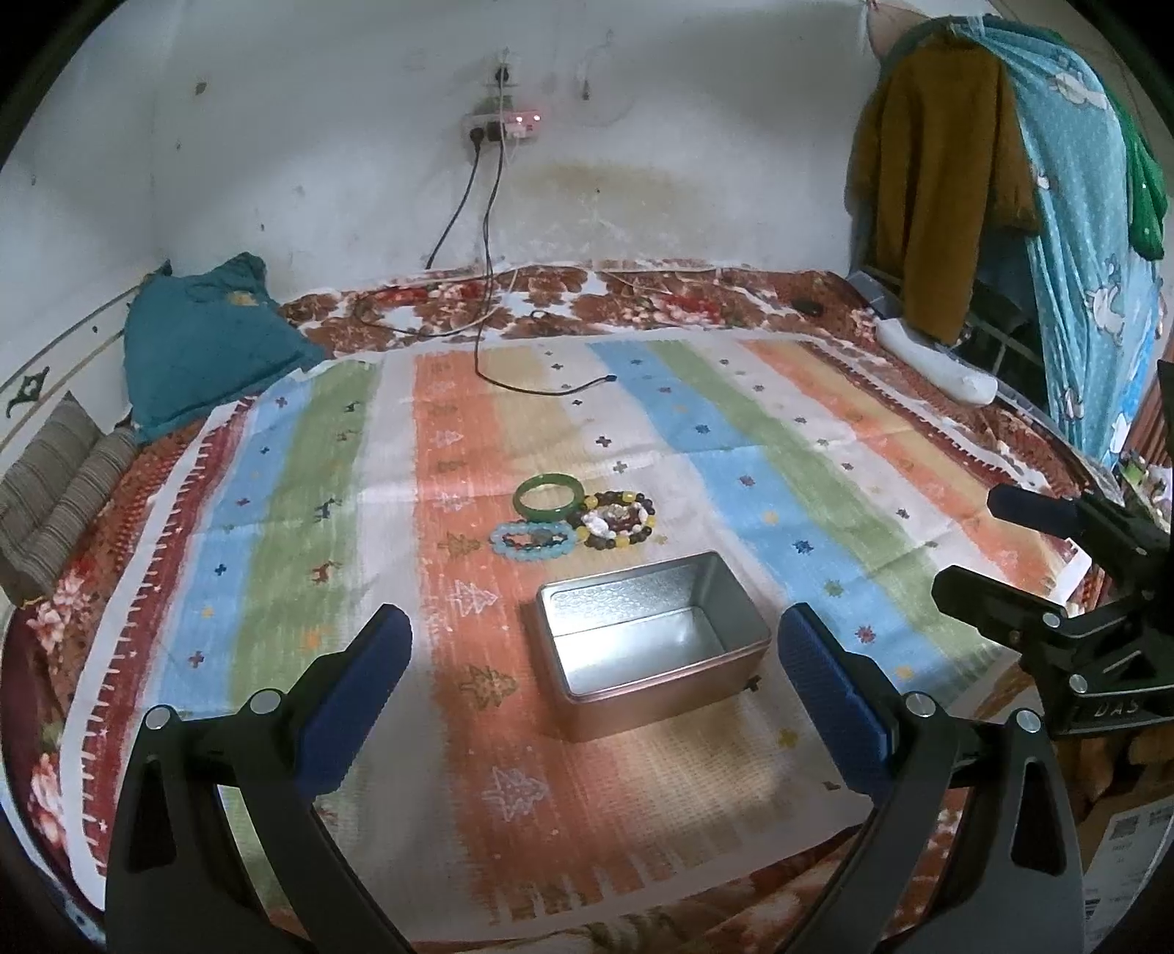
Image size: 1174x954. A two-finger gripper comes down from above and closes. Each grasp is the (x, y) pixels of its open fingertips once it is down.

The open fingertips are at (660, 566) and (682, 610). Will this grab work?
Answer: Yes

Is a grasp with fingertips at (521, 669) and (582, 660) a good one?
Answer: Yes

